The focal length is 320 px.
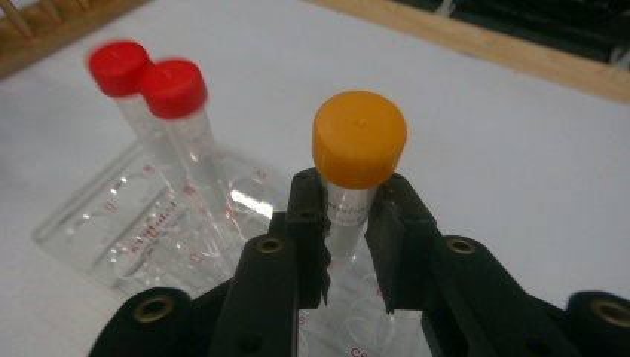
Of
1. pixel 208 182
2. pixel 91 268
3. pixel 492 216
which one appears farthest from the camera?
pixel 492 216

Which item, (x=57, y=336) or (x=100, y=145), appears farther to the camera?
(x=100, y=145)

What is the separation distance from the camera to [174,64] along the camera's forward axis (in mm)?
111

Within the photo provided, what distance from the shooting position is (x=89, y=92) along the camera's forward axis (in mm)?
284

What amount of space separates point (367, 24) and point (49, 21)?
32.1 cm

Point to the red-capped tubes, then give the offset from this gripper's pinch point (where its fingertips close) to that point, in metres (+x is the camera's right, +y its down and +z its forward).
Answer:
(149, 82), offset (-0.064, -0.038, -0.005)

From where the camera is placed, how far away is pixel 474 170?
9.74 inches

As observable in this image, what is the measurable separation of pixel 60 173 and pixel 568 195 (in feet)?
1.230

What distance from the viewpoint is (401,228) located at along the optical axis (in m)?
0.073

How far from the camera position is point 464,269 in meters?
0.063

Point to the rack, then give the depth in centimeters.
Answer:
[112,229], 13.8 centimeters

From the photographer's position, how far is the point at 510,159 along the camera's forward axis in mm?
254

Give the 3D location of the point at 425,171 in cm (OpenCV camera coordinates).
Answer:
(8.5, -0.5, 24.6)

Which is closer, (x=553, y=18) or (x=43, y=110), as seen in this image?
(x=43, y=110)

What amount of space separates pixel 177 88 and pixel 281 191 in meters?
0.135

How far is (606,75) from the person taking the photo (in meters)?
0.349

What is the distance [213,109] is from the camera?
0.277 meters

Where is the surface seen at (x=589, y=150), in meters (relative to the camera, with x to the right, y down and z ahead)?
(0.224, -0.022, 0.261)

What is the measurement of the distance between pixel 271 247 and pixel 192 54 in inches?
11.99

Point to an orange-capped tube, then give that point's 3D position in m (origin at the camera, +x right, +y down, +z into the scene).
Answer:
(357, 149), at (0.008, -0.005, 0.059)
